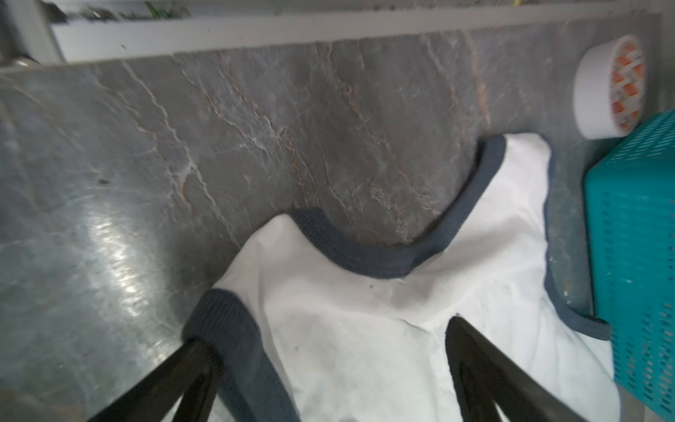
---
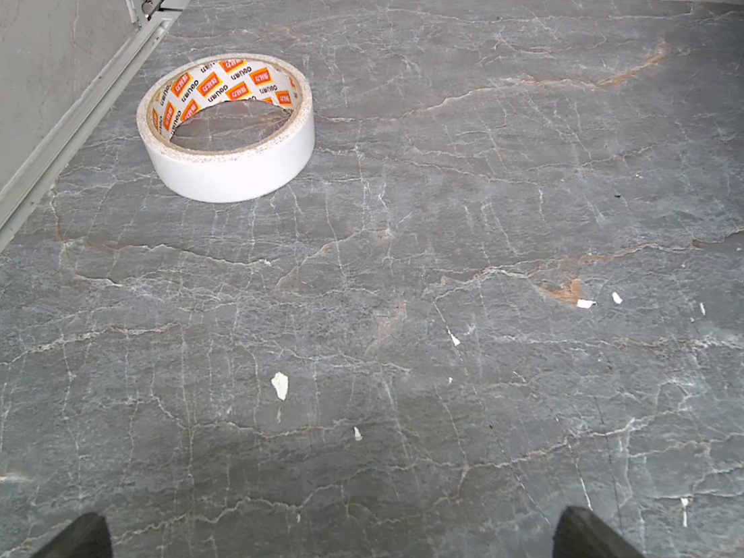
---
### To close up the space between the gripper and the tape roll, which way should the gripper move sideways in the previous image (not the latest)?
right

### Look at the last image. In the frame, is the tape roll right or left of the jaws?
left

